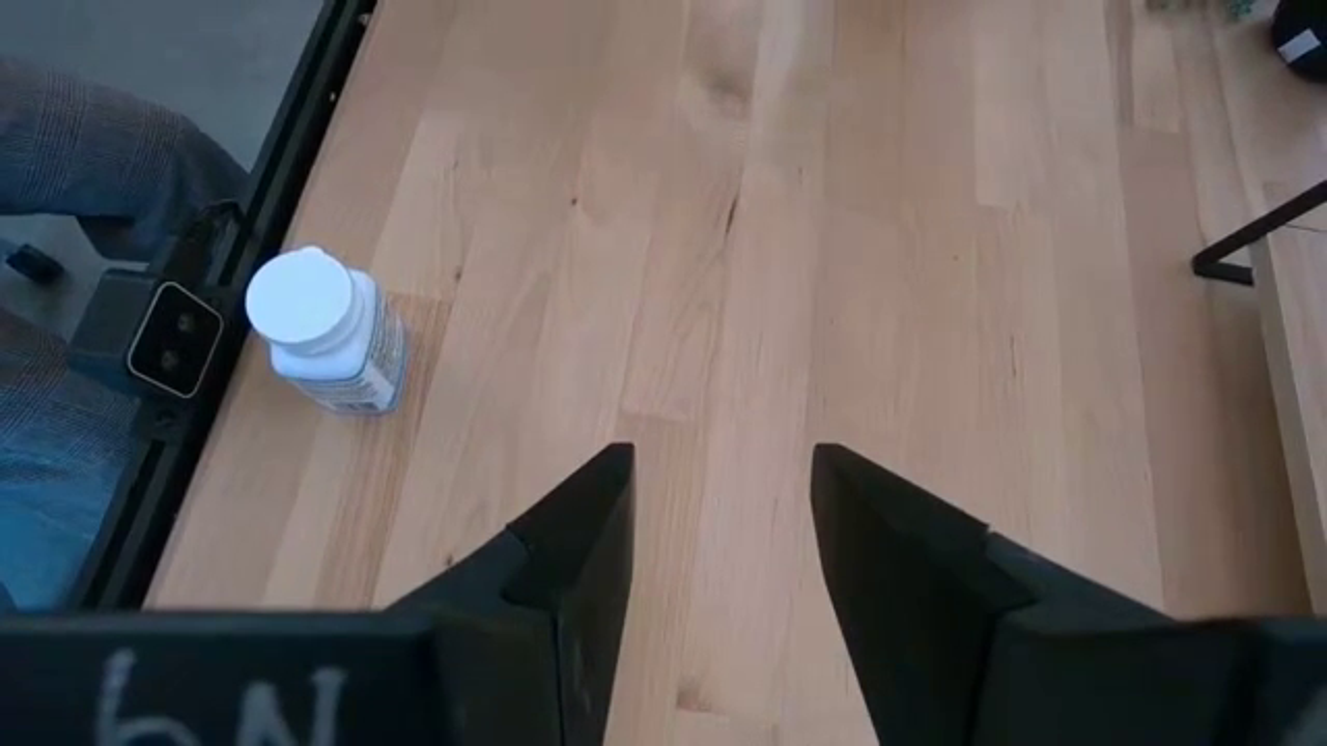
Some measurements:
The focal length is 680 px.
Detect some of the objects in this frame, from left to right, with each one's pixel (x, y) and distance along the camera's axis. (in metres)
1. white pill bottle: [330, 332]; 0.260 m
2. black metal stand: [1211, 264]; 0.399 m

